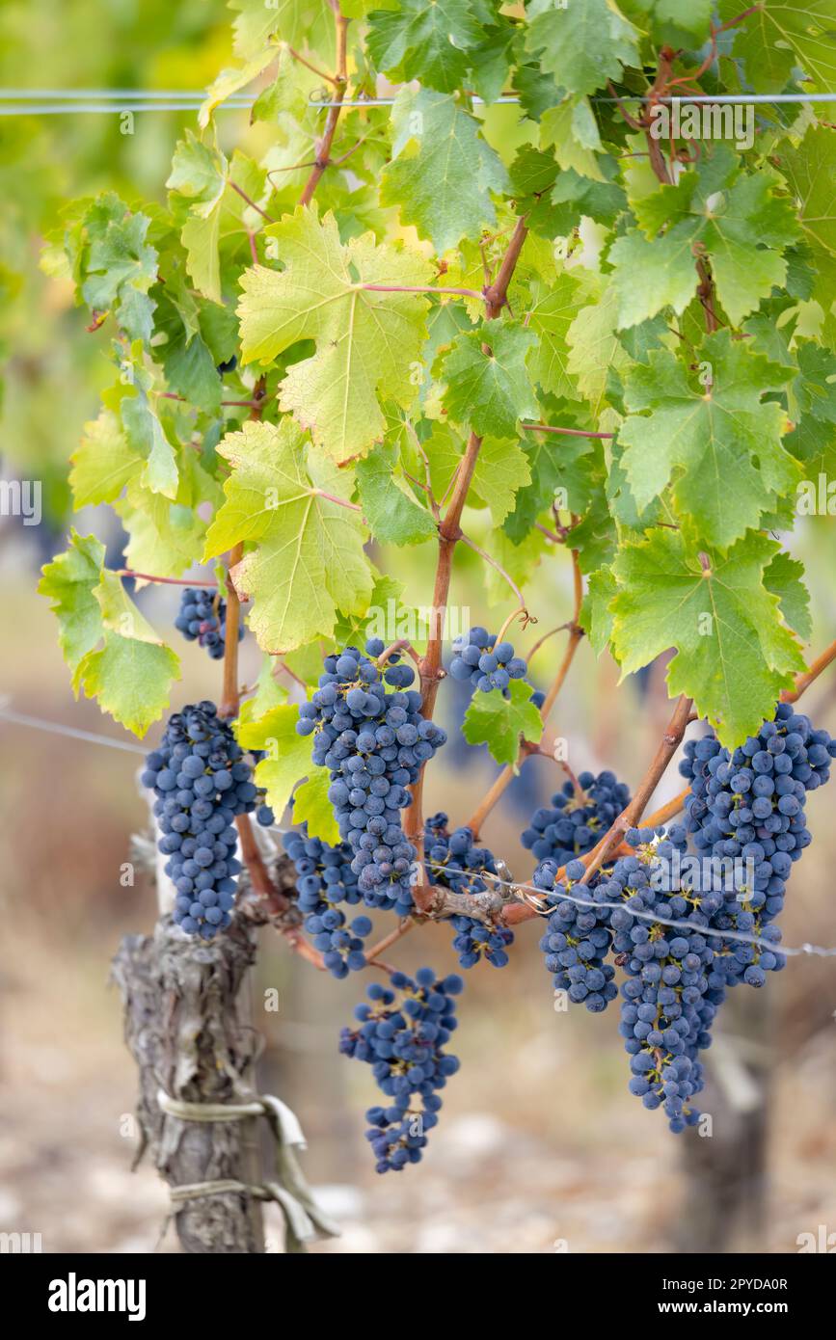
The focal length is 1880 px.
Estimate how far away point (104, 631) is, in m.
1.177
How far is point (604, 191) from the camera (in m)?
1.013
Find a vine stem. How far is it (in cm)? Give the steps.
Pixel: (543, 713)
Edge pixels: (475, 837), (575, 549)
Apparent span = sqrt((575 - 475)**2 + (837 - 549)**2) = 305 px
True span ~ 19.2 cm
Distance = focal length * true span / apparent span = 1880 * 19.2 / 305 = 118.3 cm
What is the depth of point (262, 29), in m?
1.153
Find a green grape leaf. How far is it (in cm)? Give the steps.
Pixel: (336, 329)
Edge pixels: (311, 205), (362, 454)
Apparent span = sqrt((362 - 311)**2 + (454 - 205)**2) = 254 px
True span ~ 14.4 cm
Distance = focal length * true span / apparent span = 1880 * 14.4 / 254 = 106.6 cm
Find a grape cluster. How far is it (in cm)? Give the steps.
Pixel: (645, 961)
Edge pixels: (629, 832), (690, 1124)
Apparent span = sqrt((690 - 629)**2 + (1124 - 832)**2) = 298 px
True span ~ 17.3 cm
Distance = focal length * true span / apparent span = 1880 * 17.3 / 298 = 109.1 cm
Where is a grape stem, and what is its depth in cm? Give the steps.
Pixel: (446, 564)
Edge pixels: (419, 907), (522, 216)
Apparent span = sqrt((522 - 419)**2 + (907 - 216)**2) = 699 px
True span ~ 39.8 cm
Distance = focal length * true span / apparent span = 1880 * 39.8 / 699 = 107.0 cm
